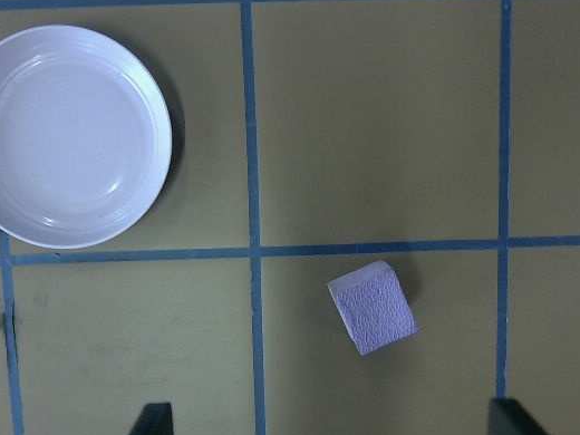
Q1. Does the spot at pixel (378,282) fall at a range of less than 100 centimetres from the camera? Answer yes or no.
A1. yes

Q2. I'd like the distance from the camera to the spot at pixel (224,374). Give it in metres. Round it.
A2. I'd say 0.51 metres.

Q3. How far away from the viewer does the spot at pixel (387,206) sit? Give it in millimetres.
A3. 497 millimetres or so.

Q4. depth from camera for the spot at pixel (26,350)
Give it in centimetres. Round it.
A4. About 50 centimetres.

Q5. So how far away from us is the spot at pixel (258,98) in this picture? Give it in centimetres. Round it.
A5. Its depth is about 49 centimetres.

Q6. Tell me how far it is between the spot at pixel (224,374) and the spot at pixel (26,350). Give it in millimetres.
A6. I'd say 196 millimetres.

